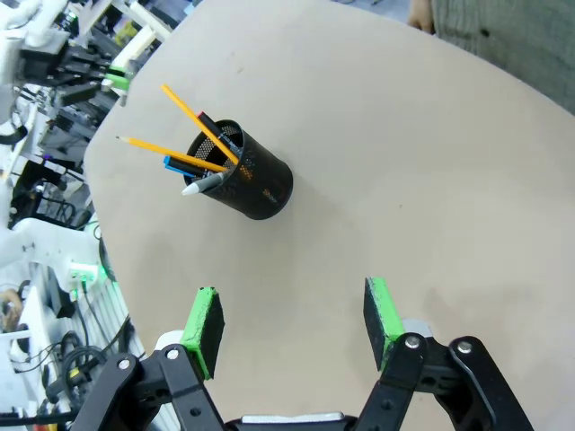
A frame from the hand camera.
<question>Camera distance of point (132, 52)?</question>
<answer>Depth: 51.8 inches.</answer>
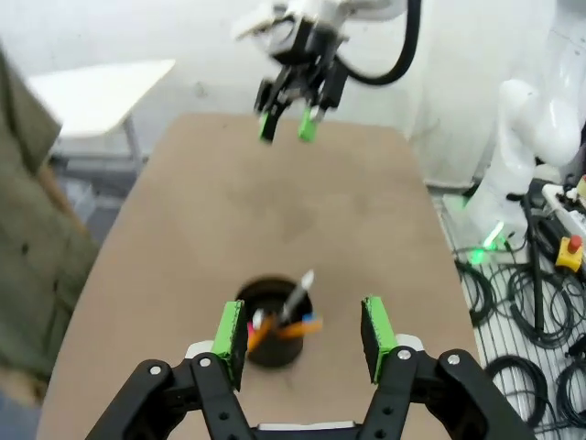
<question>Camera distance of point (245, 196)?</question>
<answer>Depth: 23.2 inches.</answer>
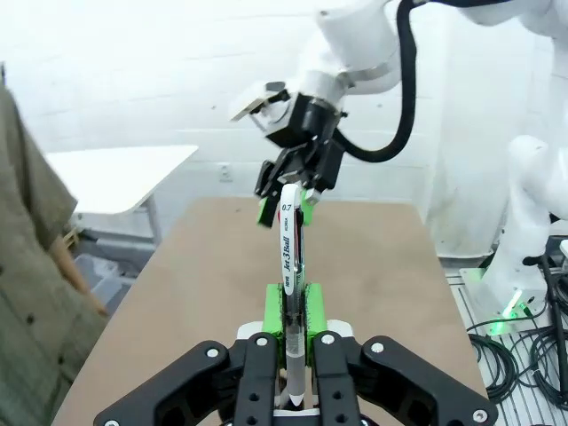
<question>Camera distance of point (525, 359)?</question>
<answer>Depth: 19.5 inches.</answer>
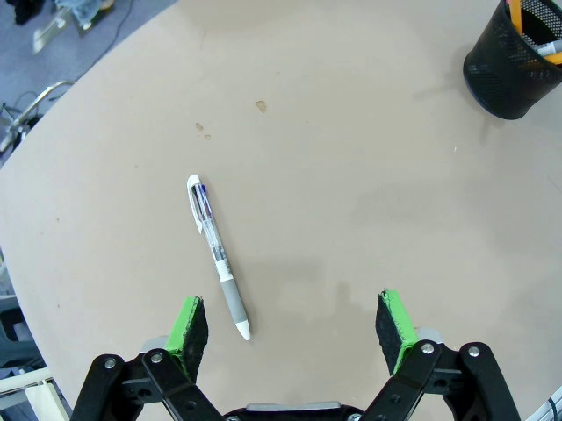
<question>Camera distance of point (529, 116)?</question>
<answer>Depth: 8.9 inches.</answer>
